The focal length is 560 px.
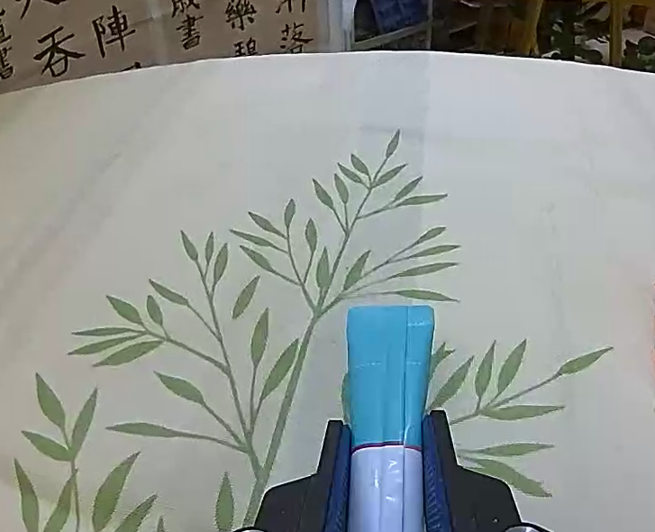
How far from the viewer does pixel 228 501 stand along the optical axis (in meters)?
0.133

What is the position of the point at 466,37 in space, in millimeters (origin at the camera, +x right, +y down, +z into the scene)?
(330, -570, 1255)

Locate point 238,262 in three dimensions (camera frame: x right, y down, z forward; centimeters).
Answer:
(-3.3, -0.1, 20.2)

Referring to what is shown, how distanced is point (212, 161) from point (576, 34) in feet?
3.821

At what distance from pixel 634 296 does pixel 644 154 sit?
108 millimetres

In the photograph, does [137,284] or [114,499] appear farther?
[137,284]

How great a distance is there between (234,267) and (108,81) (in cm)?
23.8

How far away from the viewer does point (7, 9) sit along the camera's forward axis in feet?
2.021

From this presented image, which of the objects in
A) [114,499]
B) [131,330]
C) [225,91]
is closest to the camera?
[114,499]

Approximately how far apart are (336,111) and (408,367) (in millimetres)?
188

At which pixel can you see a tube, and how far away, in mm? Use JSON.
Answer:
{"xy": [386, 406], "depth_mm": 121}

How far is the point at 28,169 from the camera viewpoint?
0.908 ft

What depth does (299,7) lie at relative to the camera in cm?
89.9

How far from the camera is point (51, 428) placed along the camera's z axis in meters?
0.153

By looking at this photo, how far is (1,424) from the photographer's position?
0.155 meters

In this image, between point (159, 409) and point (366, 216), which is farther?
point (366, 216)

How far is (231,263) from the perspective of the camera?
0.202 metres

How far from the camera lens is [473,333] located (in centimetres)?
16.9
